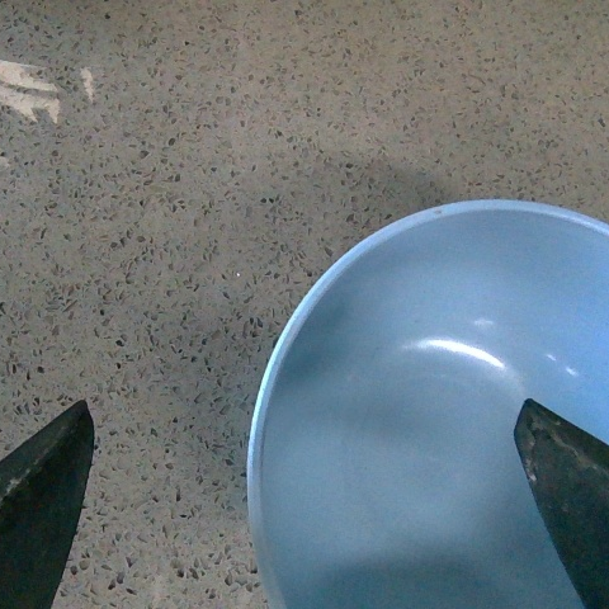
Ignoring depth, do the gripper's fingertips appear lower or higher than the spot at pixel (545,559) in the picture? higher
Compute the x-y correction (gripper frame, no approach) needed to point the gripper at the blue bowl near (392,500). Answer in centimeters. right by 3.3 cm, down by 5.4 cm
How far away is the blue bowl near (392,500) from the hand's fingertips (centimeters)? 6.8 cm
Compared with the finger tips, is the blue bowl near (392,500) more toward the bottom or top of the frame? bottom
